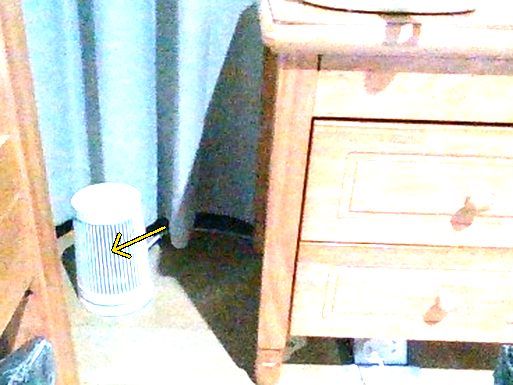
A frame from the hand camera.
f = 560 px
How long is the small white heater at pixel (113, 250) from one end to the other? 0.223 m
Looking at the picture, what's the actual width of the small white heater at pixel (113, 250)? 0.120 m
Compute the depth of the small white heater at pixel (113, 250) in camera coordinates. 0.887 m
